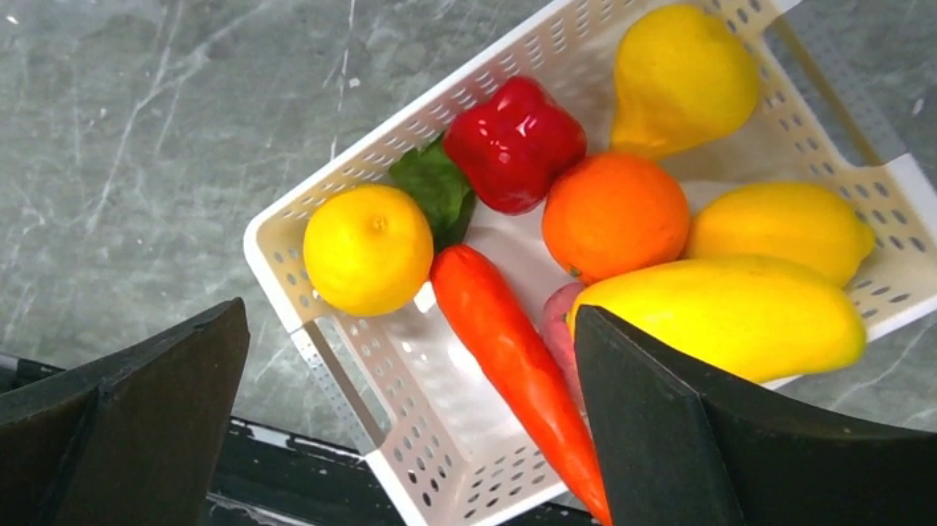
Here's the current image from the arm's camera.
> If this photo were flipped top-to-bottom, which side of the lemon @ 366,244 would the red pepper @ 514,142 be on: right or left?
right
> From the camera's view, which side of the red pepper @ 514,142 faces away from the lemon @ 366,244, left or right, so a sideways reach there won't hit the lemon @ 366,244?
right
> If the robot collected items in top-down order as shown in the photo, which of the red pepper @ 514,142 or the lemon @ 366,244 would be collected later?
the lemon
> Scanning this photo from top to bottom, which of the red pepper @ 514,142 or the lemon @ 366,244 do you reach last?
the lemon
